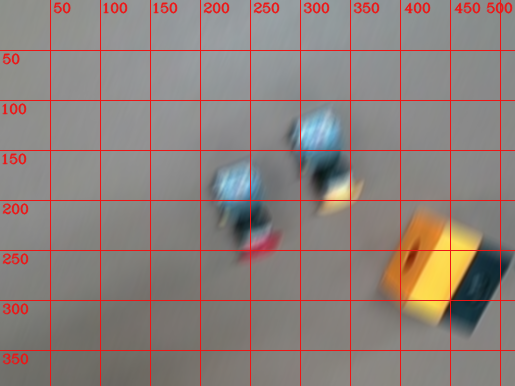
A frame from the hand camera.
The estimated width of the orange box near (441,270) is 91 mm.
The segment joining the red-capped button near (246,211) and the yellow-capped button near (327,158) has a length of 82 mm.
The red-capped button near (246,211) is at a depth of 530 mm.
